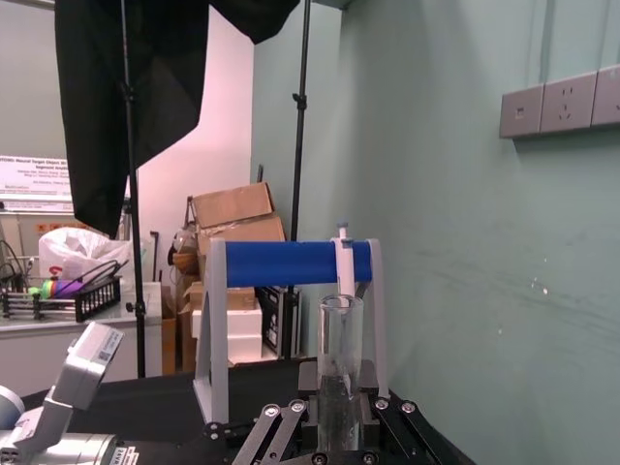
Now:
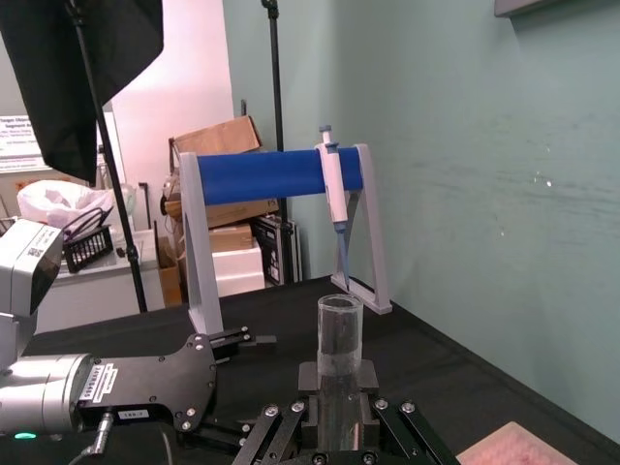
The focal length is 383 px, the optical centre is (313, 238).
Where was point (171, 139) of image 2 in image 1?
[190, 198]
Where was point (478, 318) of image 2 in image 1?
[473, 412]
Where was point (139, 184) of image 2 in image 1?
[151, 233]
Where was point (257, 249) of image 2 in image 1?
[258, 311]
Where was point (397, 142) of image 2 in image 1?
[405, 229]
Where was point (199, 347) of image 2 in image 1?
[214, 436]
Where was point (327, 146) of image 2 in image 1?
[343, 242]
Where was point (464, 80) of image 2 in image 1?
[470, 185]
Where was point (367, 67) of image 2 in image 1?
[382, 157]
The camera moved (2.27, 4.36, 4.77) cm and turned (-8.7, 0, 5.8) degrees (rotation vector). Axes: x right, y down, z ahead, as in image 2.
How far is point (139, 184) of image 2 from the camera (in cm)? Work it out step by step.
Match in image 1: (151, 233)
Lens distortion: small
Without the rotation = (151, 233) rotated by (8.7, 0, -5.8) degrees = (147, 191)
Shift in x = 147 - 139 = 8 px, too small to triangulate
Depth by eye: about 243.0 cm
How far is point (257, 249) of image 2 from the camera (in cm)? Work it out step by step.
Match in image 1: (258, 311)
Lens distortion: small
Without the rotation = (258, 311) rotated by (8.7, 0, -5.8) degrees = (264, 257)
Shift in y = 257 - 249 = 8 px, too small to triangulate
Depth by eye: about 172.9 cm
